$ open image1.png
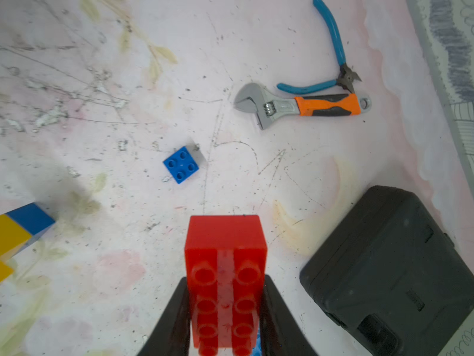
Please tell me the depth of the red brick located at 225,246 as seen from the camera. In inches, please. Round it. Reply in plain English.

It's 3 inches away.

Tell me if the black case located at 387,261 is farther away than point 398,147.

No.

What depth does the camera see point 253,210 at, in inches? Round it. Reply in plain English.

11 inches, roughly.

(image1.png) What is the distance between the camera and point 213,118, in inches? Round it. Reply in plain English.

I'd estimate 10 inches.

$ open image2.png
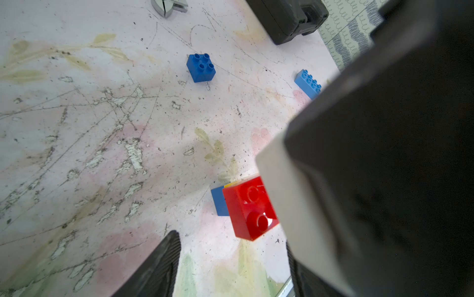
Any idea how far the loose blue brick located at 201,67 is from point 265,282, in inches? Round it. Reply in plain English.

My estimate is 11 inches.

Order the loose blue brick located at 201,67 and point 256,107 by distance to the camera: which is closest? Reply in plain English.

The loose blue brick located at 201,67, it seems.

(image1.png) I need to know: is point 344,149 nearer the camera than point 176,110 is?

No.

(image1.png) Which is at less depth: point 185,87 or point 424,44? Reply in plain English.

The nearer one is point 185,87.

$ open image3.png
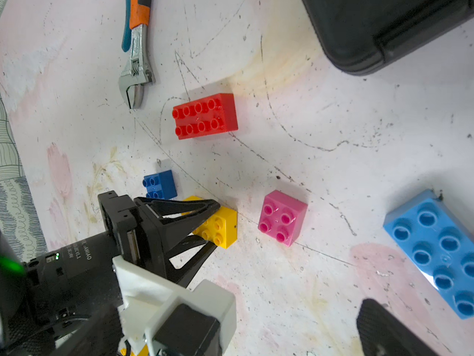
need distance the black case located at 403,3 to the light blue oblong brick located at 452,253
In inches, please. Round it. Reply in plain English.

It comes to 5 inches.

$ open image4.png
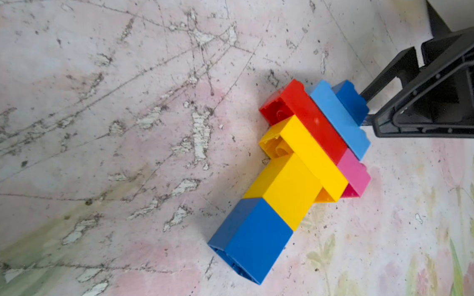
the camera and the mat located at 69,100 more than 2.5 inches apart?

Yes.

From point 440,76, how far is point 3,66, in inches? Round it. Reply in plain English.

I'd say 10 inches.

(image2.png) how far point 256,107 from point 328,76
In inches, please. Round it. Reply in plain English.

About 13 inches, straight-line.

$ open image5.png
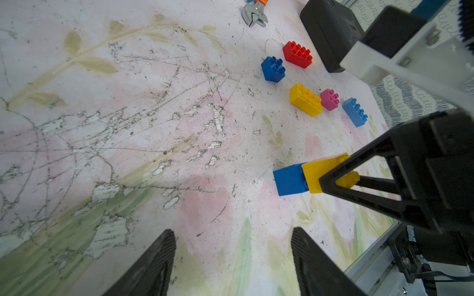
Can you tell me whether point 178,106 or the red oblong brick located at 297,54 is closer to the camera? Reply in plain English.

Point 178,106 is nearer.

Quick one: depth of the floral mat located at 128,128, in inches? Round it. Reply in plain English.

I'd estimate 6 inches.

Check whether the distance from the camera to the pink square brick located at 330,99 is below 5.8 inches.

No.

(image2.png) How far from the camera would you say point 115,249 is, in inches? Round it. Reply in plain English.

Roughly 6 inches.

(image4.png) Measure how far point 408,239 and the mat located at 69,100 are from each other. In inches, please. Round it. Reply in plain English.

Around 14 inches.

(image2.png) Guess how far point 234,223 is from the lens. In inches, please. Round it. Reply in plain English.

About 4 inches.

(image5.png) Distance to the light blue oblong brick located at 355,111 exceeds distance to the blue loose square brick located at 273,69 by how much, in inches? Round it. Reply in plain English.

5 inches behind.

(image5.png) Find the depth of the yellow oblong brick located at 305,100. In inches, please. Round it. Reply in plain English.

Approximately 12 inches.

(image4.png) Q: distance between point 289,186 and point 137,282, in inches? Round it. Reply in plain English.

Looks like 4 inches.

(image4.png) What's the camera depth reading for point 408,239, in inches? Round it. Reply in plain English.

12 inches, roughly.

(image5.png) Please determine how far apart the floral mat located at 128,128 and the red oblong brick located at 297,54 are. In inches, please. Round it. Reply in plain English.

13 inches

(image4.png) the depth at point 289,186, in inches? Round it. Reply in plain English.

Around 7 inches.

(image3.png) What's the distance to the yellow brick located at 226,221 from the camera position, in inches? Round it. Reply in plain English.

The depth is 10 inches.

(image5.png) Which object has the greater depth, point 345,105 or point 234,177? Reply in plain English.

point 345,105

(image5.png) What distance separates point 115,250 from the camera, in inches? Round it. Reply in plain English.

5 inches, roughly.

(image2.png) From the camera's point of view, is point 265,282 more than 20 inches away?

No.

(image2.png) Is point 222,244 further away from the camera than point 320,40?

No.

